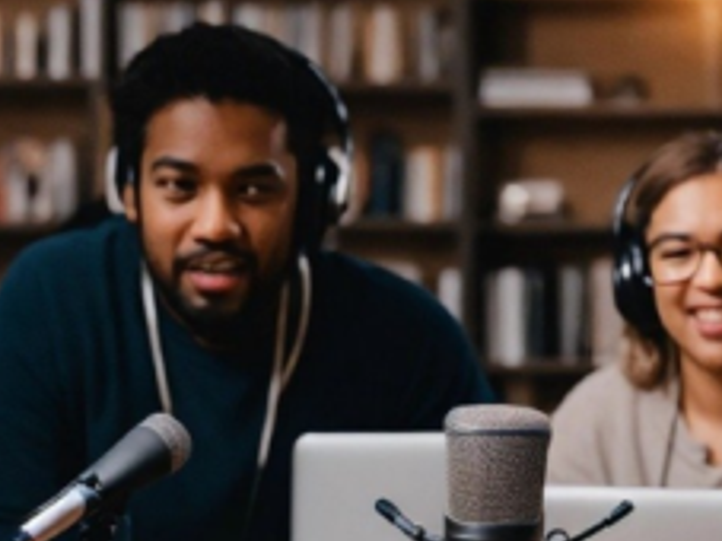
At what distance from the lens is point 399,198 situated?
4754 mm

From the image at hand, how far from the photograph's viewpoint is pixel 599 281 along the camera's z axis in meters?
4.75

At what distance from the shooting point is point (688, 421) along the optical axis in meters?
2.24

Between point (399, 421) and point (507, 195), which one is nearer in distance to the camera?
point (399, 421)

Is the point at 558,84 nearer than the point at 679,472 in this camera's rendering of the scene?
No

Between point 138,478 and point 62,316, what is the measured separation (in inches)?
32.8

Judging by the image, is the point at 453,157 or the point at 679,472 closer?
the point at 679,472

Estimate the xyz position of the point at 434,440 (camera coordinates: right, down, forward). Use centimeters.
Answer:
(6, 14, 147)

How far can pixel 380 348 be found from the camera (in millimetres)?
2123

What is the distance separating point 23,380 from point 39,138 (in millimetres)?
2992

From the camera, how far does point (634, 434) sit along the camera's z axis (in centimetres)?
223

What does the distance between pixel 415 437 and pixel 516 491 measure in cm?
26

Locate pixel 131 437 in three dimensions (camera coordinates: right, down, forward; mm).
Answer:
(-171, 125, 1298)

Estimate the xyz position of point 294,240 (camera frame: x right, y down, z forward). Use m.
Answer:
(-0.08, -0.04, 2.07)

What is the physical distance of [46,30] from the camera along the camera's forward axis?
4.78m

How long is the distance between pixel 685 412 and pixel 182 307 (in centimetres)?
68

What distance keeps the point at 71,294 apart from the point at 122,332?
0.25 feet

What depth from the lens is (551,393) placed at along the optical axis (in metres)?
4.86

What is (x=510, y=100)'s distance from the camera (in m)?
4.69

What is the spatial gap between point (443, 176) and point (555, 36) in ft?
1.77

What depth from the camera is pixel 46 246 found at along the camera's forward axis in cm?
218
